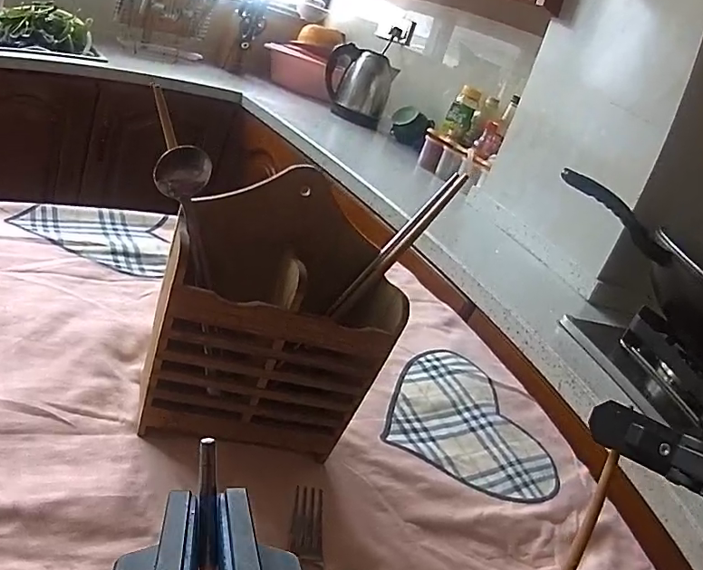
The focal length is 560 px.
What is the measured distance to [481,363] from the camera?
2.059 feet

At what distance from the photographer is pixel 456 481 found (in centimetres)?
43.7

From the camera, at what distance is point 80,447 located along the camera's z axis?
0.304 m

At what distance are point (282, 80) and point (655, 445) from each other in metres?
1.755

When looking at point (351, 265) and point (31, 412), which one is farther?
point (351, 265)

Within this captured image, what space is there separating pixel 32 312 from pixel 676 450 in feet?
1.420

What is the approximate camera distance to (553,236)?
3.333 feet

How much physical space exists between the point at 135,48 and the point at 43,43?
0.364m

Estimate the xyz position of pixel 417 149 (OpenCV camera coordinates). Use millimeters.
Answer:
(198, -382, 1559)

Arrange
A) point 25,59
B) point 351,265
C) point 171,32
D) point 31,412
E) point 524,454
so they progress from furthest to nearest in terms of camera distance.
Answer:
point 171,32, point 25,59, point 524,454, point 351,265, point 31,412

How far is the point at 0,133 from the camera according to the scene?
3.640ft

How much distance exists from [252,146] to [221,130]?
0.144 meters

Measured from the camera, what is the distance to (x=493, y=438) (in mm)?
506

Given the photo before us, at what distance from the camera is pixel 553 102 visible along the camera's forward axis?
1.024m

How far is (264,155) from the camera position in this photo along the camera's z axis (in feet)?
4.144

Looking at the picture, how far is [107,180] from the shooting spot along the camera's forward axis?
4.341 feet

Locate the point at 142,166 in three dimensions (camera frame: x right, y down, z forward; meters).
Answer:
(-0.521, -0.319, 1.352)

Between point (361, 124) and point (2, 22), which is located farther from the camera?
point (361, 124)

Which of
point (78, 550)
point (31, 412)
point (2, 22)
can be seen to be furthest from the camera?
point (2, 22)

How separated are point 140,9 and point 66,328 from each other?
1.416m

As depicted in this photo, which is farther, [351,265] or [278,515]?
[351,265]

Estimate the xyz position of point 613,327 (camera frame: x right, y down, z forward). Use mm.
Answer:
(431, 53, 837)

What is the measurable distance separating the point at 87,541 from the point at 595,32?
1.125 m
